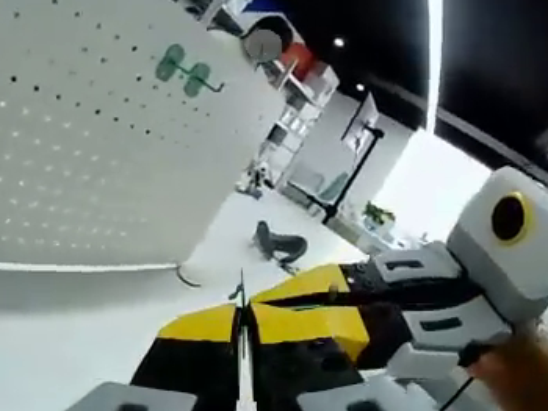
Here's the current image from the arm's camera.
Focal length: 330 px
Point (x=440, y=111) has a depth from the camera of 444.6 centimeters.
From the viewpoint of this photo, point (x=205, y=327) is 9.4 centimeters away.
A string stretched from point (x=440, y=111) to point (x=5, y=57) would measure 523.6 centimeters.
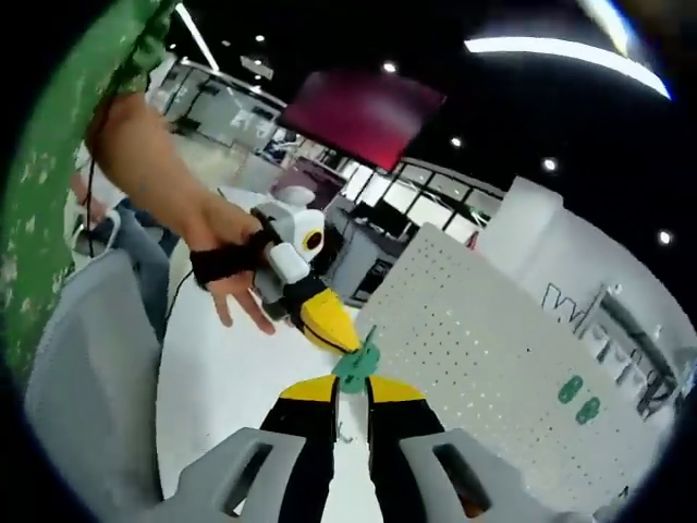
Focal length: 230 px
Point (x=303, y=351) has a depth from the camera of 47.5 centimeters.
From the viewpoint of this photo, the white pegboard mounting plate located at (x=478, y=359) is 31.5 centimeters away.
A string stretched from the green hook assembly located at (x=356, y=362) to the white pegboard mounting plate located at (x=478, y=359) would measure 27.1 centimeters.
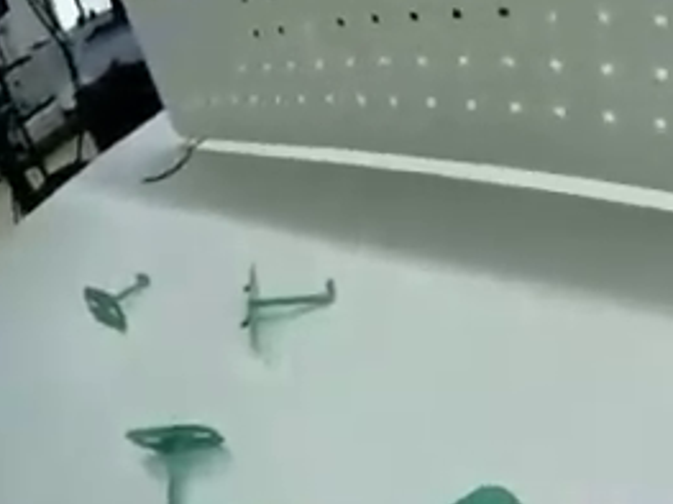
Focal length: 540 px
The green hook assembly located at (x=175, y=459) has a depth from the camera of 21.7 centimeters.
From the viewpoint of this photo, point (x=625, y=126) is 22.8 centimeters away.
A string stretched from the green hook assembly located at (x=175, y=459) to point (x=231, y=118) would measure 28.7 centimeters.
